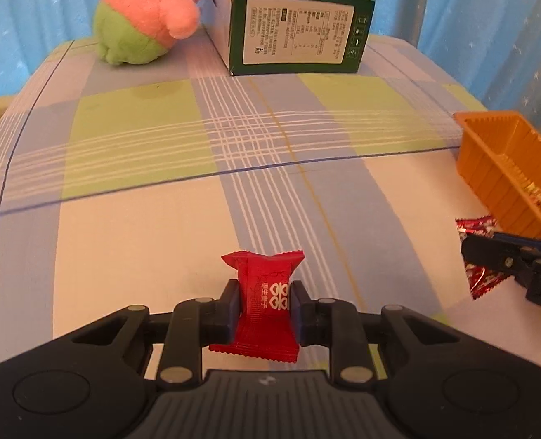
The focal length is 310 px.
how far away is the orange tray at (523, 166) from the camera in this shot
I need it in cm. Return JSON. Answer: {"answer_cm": 34.6}
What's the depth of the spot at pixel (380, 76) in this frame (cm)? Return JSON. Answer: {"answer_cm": 43.9}
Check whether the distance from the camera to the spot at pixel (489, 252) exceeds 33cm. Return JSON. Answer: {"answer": false}
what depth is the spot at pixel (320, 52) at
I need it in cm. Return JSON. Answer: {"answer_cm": 37.9}
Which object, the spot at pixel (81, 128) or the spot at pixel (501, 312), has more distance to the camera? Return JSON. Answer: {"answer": "spot at pixel (81, 128)"}
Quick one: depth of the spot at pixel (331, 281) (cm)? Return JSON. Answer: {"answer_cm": 22.0}
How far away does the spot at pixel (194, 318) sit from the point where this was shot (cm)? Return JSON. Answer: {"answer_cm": 8.9}
